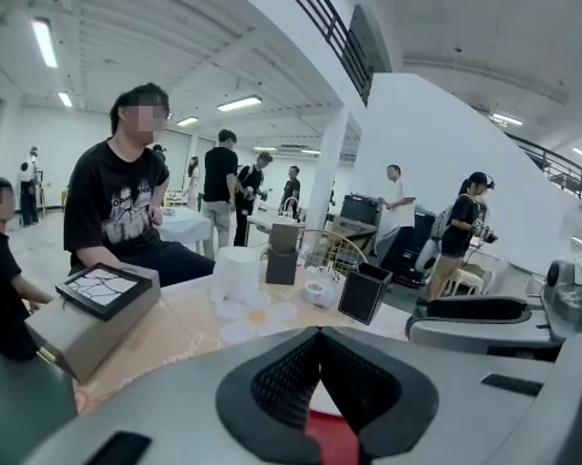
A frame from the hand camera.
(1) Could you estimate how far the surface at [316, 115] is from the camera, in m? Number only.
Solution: 3.015
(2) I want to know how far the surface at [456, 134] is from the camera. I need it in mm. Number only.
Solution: 2070
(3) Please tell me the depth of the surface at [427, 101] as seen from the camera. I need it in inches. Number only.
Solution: 88.8
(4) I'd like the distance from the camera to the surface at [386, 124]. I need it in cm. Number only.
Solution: 269.7
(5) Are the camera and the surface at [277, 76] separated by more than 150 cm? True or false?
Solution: true
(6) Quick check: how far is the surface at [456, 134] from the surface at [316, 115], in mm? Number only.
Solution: 2472
